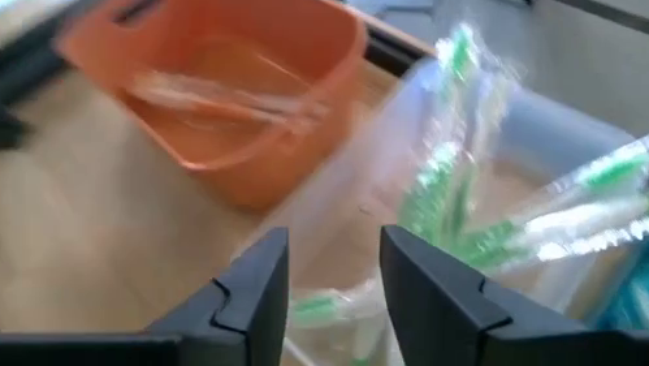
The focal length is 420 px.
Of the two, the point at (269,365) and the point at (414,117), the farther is the point at (414,117).
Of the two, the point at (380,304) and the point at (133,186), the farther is the point at (133,186).
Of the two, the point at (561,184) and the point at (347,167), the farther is the point at (347,167).
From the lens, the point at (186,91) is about 32.8 centimetres away.
